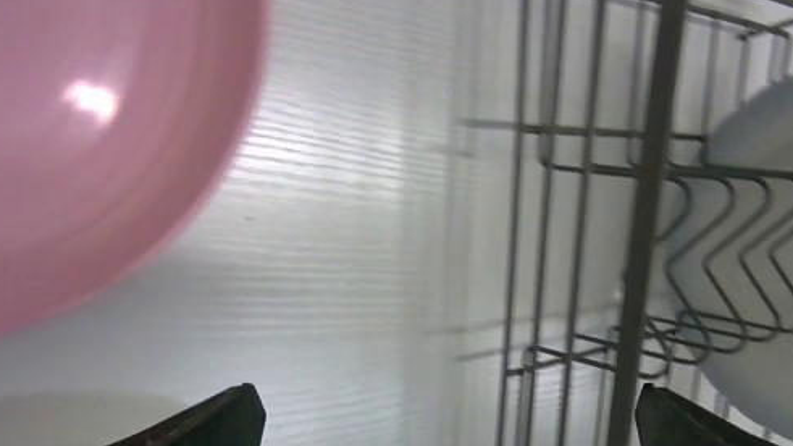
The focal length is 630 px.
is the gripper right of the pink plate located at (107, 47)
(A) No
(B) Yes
(B) Yes
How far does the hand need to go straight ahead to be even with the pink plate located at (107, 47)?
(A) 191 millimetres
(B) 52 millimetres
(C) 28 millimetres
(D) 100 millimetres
(D) 100 millimetres
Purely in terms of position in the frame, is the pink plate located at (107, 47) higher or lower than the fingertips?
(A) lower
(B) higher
(B) higher
